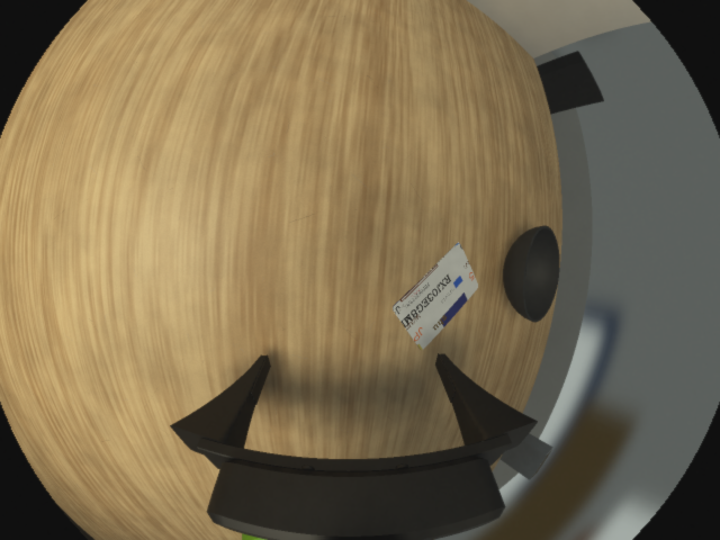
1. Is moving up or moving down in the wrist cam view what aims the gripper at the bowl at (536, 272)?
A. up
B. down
A.
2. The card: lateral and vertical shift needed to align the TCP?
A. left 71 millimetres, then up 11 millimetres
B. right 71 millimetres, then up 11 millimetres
B.
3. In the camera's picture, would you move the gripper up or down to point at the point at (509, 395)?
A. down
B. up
A.
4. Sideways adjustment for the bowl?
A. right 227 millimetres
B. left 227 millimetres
A.
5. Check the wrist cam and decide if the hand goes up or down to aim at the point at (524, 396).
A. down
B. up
A.
